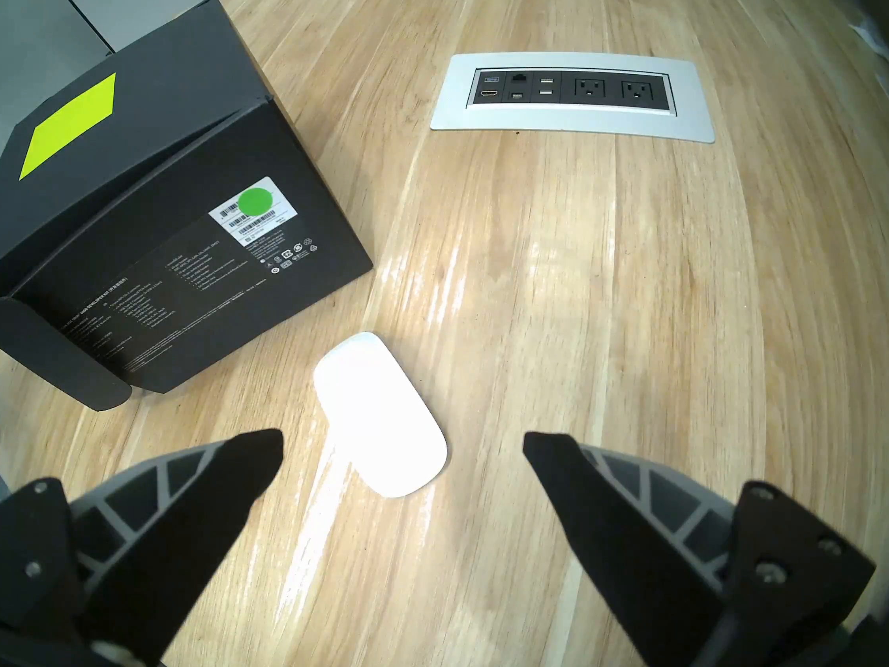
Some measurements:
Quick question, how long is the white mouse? around 4.4 inches
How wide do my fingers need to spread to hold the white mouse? around 2.6 inches
